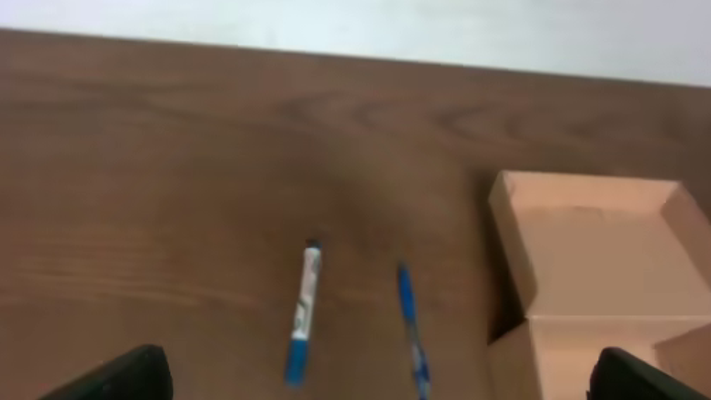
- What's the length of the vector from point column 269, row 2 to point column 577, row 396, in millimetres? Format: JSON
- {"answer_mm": 558}
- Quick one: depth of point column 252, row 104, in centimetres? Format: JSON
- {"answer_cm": 57.9}
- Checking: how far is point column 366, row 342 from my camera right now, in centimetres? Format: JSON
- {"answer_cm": 44.5}
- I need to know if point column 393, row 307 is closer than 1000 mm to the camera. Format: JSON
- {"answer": true}
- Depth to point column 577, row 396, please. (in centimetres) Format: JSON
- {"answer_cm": 43.4}
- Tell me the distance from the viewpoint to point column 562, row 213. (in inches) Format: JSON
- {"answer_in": 17.4}
